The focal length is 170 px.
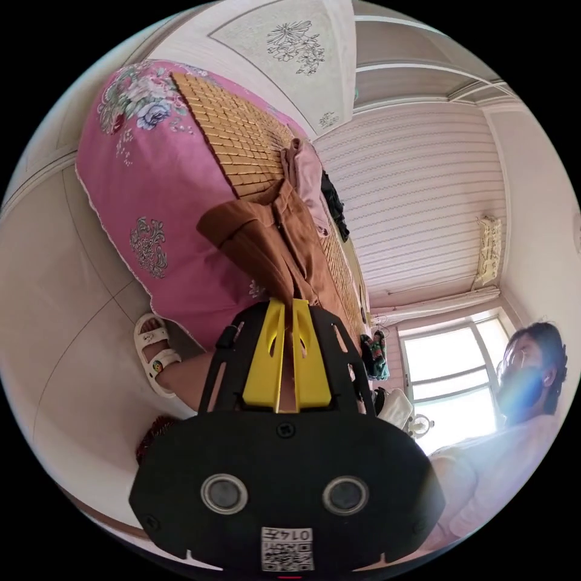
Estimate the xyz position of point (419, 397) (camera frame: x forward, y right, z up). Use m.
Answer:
(1.619, 1.654, -1.332)

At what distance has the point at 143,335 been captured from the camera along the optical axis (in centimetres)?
43.3

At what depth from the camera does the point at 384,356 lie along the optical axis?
1.028 m

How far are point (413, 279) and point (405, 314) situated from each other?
0.553 m

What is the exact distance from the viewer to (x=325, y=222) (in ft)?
2.057

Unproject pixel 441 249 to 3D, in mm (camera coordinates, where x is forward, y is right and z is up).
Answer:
(1799, 2086, 663)

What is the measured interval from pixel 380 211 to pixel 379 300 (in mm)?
1445

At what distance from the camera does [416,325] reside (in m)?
2.269

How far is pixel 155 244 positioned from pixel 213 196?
136 millimetres

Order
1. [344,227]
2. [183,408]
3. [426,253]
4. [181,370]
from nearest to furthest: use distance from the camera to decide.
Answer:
[181,370], [183,408], [344,227], [426,253]

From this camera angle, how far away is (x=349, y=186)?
1760 millimetres

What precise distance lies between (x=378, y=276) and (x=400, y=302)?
0.661m

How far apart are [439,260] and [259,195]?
2.724 meters

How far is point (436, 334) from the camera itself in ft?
6.807

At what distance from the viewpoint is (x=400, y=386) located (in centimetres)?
174.8

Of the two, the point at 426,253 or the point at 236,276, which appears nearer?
the point at 236,276

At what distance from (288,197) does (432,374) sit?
8.831ft

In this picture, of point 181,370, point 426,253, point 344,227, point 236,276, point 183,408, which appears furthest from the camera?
point 426,253

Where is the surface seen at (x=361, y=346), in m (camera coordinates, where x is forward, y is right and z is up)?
(1.137, 0.484, -0.361)

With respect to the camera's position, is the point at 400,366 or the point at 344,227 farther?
the point at 400,366

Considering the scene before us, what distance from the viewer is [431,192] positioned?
4.657ft

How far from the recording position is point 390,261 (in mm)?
2210

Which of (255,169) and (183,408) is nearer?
(255,169)
